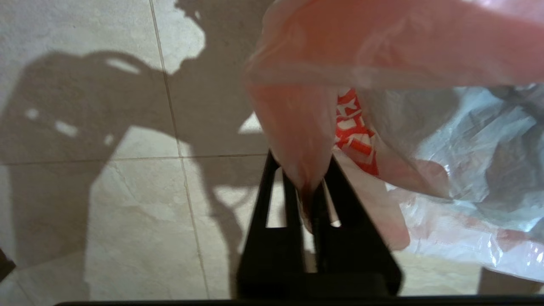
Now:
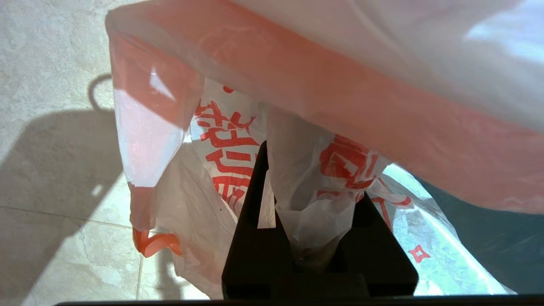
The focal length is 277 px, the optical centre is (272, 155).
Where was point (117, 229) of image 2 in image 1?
[153, 162]
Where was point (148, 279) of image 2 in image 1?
[200, 208]
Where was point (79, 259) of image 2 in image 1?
[128, 201]
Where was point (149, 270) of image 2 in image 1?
[197, 199]
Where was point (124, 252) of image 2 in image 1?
[167, 185]
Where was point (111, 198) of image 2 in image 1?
[136, 130]
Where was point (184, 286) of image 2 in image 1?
[237, 207]
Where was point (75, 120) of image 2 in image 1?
[68, 46]
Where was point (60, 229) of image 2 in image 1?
[99, 175]
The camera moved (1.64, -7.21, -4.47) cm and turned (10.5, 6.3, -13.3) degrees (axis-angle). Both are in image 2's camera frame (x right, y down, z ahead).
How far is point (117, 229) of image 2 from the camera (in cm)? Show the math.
In image 1: (153, 162)
Lens distortion: small
With the camera's turn undone = (153, 162) rotated by (-10.5, -6.3, 13.3) degrees = (109, 181)
Parallax in y = 181 - 229 = -48 px
Pixels from centre = 181 - 155 = 26 px
Depth = (focal length * move down - pixels from centre * move ahead) / parallax = (277 * (-7.21) - 26 * (-4.47)) / (-48) = (-1997.17 - (-116.22)) / (-48) = -1880.95 / (-48) = 39.2 cm
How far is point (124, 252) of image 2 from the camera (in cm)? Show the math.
In image 1: (167, 185)
Lens distortion: small
With the camera's turn undone = (167, 185) rotated by (-10.5, -6.3, 13.3) degrees = (116, 209)
Parallax in y = 209 - 252 = -43 px
Pixels from centre = 209 - 155 = 54 px
Depth = (focal length * move down - pixels from centre * move ahead) / parallax = (277 * (-7.21) - 54 * (-4.47)) / (-43) = (-1997.17 - (-241.38)) / (-43) = -1755.79 / (-43) = 40.8 cm
